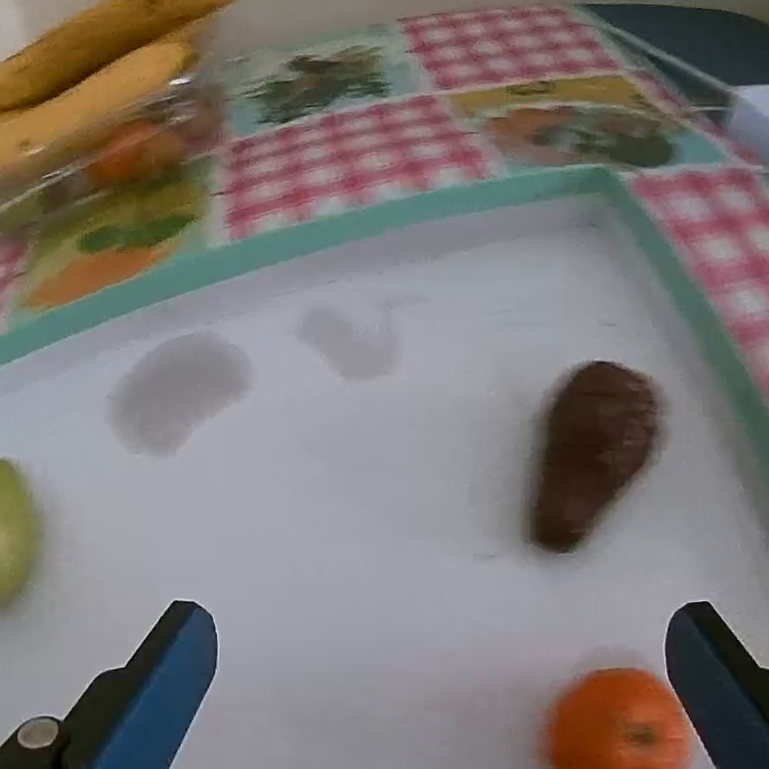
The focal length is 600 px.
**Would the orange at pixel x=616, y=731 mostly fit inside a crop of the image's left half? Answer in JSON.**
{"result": "no"}

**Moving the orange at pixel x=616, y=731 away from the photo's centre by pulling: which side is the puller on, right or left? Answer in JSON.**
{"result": "right"}

